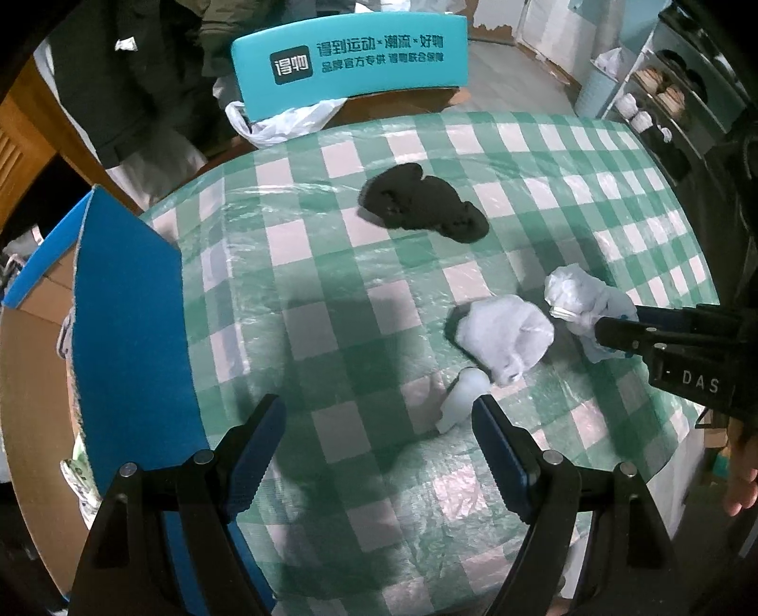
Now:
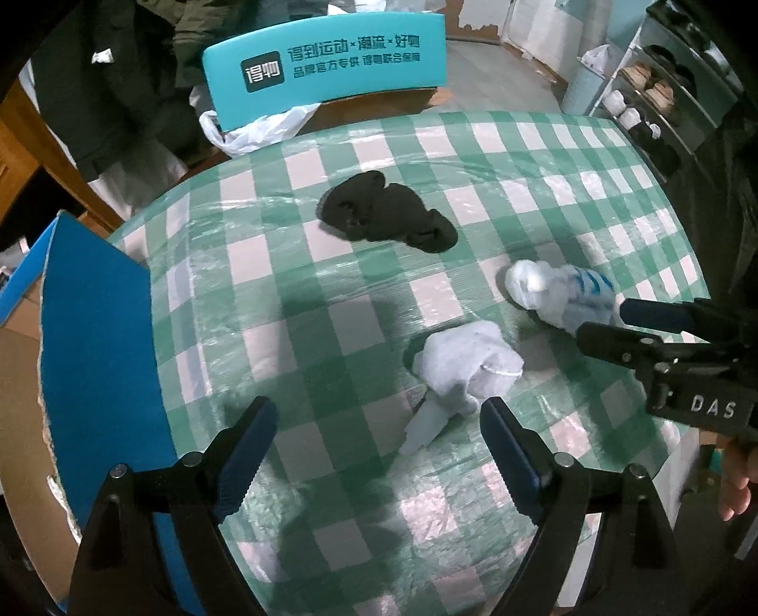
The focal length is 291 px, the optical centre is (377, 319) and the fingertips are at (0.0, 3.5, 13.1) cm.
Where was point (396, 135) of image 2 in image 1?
[428, 131]
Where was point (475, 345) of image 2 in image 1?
[508, 325]
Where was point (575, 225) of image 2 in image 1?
[593, 223]
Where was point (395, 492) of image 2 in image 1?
[427, 471]
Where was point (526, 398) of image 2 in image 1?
[550, 383]
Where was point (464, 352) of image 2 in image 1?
[498, 331]
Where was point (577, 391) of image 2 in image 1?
[595, 378]
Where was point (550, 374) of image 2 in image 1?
[571, 360]
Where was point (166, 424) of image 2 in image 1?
[195, 407]
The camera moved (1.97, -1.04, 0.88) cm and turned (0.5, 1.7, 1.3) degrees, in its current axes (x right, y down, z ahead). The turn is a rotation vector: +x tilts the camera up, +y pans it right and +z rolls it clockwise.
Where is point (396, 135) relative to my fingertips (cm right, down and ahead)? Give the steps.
In image 1: (428, 131)
Lens distortion: too large to triangulate
Depth ≈ 22.4 cm
Right of the camera ≈ 1.7 cm
Down from the camera ≈ -16.6 cm
From the fingertips = (right, down, depth) - fingertips = (1.7, -16.6, 22.4) - (0.0, 3.5, 13.1) = (1.7, -20.1, 9.3) cm
If I closed now, would that point be between the fingertips? no
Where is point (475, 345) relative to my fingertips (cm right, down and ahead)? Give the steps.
In image 1: (508, 325)
Lens distortion: too large to triangulate
Depth ≈ 15.4 cm
Right of the camera ≈ 5.4 cm
Down from the camera ≈ 1.4 cm
From the fingertips = (right, down, depth) - fingertips = (5.4, 1.4, 15.4) - (0.0, 3.5, 13.1) = (5.4, -2.1, 2.3) cm
If I closed now, would that point be between the fingertips? no
